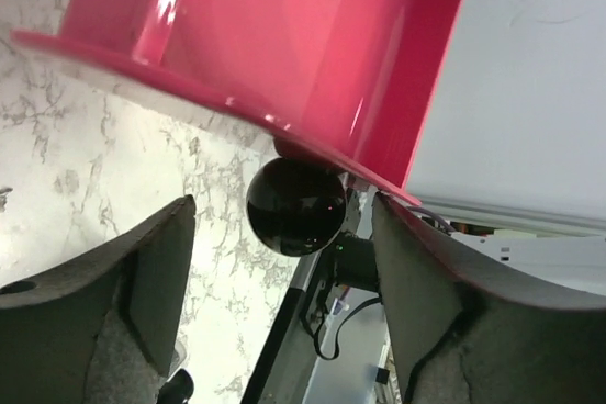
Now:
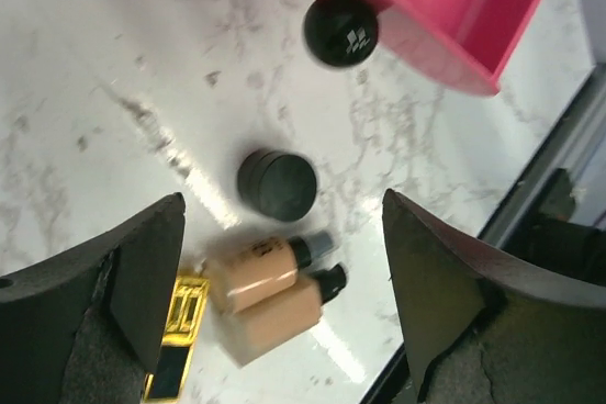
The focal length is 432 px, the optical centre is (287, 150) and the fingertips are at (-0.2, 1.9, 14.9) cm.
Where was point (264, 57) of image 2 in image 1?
[77, 150]
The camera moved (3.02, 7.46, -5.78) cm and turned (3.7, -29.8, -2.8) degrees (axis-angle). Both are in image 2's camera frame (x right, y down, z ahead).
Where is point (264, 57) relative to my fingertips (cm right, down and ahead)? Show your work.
Match in image 1: (77, 150)
Lens distortion: small
Without the rotation = (77, 150) rotated by (-3.7, 29.8, 2.8) degrees = (316, 173)
Shift in y = 173 - 57 = 116 px
Pixels from centre = 173 - 150 = 23 px
Depth = (focal length · move down - pixels from centre · move ahead) / shift = (432 · 7.46 - 23 · (-5.78)) / 116 = (3222.72 - (-132.94)) / 116 = 3355.66 / 116 = 28.9 cm
Right of the camera = (x - centre x) · depth / focal length = (264 - 287) · 28.9 / 432 = -1.5 cm
Down from the camera = (y - centre y) · depth / focal length = (57 - 150) · 28.9 / 432 = -6.2 cm
Offset = (right, down, depth) - fingertips = (-1.5, -6.2, 28.9) - (-0.2, 1.9, 14.9) = (-1.3, -8.1, 14.0) cm
Is that point where the fingertips would close? no
